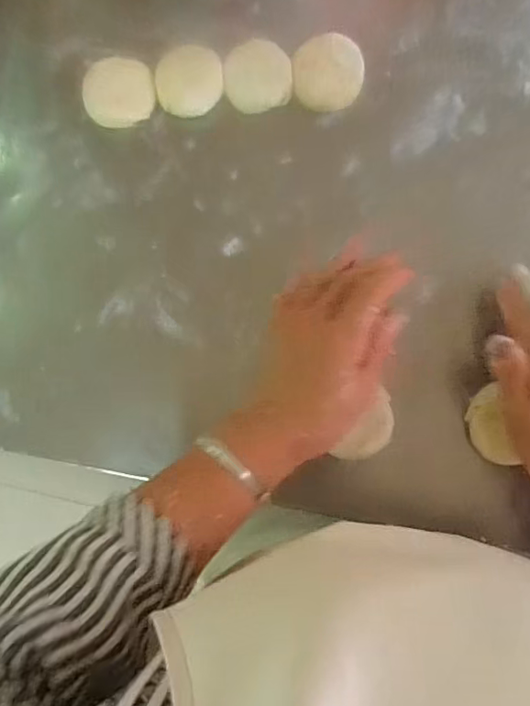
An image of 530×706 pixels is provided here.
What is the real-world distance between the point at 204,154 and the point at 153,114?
0.179 feet

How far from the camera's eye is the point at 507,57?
0.449 m

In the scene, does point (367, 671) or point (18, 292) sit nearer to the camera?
point (367, 671)

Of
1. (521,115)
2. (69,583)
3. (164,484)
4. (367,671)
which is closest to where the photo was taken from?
(367,671)

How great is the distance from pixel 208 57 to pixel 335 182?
14.9 centimetres

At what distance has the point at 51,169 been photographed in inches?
18.42

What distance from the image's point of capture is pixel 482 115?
1.467 feet

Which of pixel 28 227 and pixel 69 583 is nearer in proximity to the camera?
pixel 69 583

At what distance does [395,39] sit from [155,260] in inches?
10.77

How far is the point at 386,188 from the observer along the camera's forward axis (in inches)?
17.77

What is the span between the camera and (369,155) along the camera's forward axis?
453 mm

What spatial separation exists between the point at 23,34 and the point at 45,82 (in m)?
0.056

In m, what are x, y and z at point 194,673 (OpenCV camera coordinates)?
(-0.027, 0.122, 0.207)

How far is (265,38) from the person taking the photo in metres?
0.451

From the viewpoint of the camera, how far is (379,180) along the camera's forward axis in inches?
17.81

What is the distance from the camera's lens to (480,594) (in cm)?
24.7

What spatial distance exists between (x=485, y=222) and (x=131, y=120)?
0.307 metres

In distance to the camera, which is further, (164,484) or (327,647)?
(164,484)

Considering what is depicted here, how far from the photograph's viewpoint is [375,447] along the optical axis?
0.417 meters

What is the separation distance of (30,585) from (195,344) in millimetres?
213

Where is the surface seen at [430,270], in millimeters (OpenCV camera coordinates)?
(133, -67, 436)

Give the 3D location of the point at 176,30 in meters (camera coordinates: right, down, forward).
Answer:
(-0.076, -0.276, 0.465)

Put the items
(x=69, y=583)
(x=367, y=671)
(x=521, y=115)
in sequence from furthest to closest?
(x=521, y=115)
(x=69, y=583)
(x=367, y=671)
